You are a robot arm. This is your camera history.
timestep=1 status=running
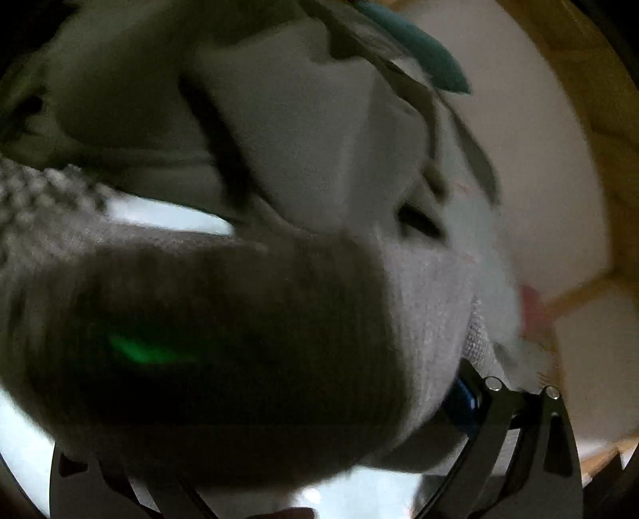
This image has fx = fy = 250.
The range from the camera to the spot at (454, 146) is 38.4 centimeters.
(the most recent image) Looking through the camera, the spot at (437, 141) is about 33.2 centimeters away.
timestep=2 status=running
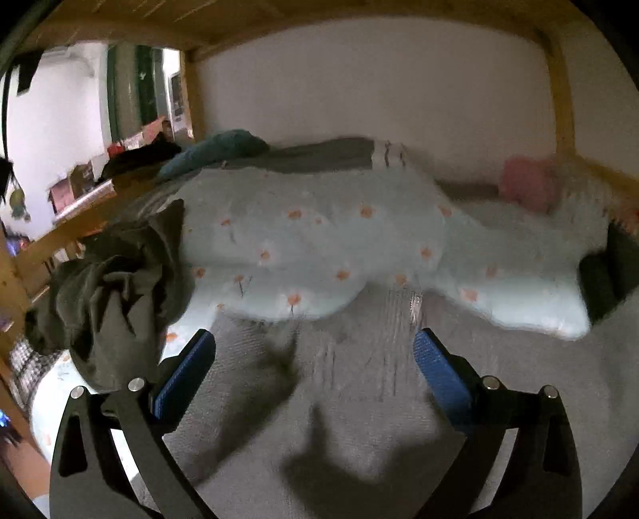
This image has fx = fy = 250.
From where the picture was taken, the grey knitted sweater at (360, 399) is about 19.7 centimeters away.
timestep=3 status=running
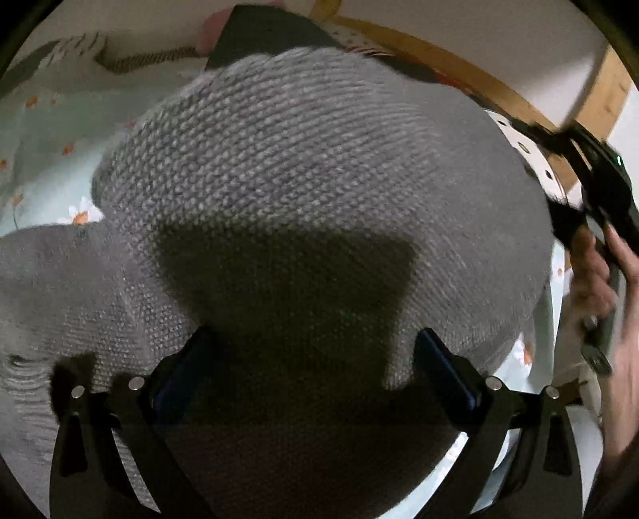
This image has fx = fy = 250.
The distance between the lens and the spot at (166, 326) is 9.2 centimeters.
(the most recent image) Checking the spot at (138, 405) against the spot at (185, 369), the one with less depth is the spot at (138, 405).
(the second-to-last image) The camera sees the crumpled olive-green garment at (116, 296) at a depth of 32.5 centimeters.
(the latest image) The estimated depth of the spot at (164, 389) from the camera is 6.3 centimeters.
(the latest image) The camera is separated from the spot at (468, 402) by 6.3 centimeters.
